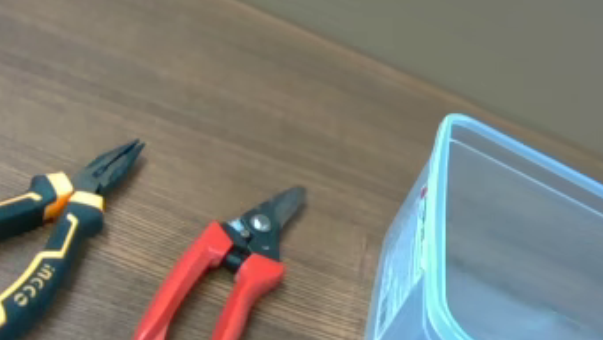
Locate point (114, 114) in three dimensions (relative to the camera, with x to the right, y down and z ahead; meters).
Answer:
(-0.126, -0.037, 0.383)

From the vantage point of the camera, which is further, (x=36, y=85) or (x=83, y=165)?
(x=36, y=85)

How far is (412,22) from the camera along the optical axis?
60.3cm

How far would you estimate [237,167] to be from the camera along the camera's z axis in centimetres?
39.3

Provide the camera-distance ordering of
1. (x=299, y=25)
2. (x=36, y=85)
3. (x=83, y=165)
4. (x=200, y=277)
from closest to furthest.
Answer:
(x=200, y=277)
(x=83, y=165)
(x=36, y=85)
(x=299, y=25)

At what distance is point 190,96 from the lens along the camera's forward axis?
1.425ft

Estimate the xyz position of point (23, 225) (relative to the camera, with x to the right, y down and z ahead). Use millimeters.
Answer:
(-135, 27, 278)

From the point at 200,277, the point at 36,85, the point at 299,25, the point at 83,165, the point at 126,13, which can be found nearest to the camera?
the point at 200,277

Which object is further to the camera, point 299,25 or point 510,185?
point 299,25

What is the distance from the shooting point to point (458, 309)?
371 millimetres

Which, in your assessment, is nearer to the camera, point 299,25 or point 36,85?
point 36,85

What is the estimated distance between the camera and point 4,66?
375 mm

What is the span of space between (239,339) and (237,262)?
41 millimetres

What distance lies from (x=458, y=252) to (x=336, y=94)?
0.686 ft

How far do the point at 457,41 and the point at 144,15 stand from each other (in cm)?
32.3

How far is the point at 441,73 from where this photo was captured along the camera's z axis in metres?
0.634

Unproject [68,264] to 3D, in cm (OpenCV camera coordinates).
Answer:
(-10.9, 4.4, 26.7)

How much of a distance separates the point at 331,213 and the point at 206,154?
0.094 m

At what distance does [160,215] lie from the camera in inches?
13.05

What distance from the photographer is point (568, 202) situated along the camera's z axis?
1.116ft

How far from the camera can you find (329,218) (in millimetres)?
391

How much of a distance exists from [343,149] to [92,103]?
0.635 ft
